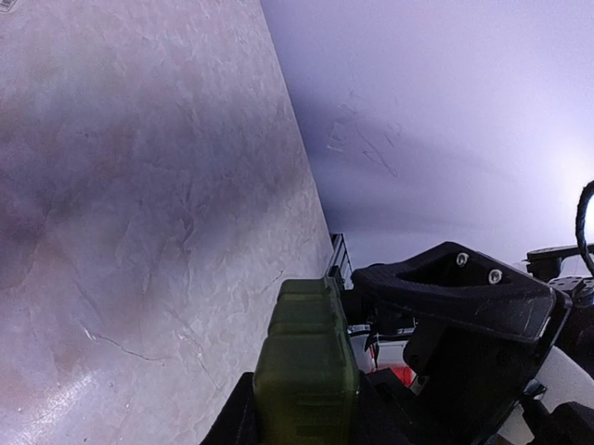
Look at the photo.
Can you tell how far point [439, 273] is from the camera (metres)?
0.134 m
How far away does point [457, 273] sit from the point where this was shot (metres)?
0.134 m
Let me know the depth of point [46, 76]. Report lengths in metres.
0.142 m
Note to self: check how much farther point [527, 187] is from the camera than point [220, 207]. Report lengths in metres.
0.271 m
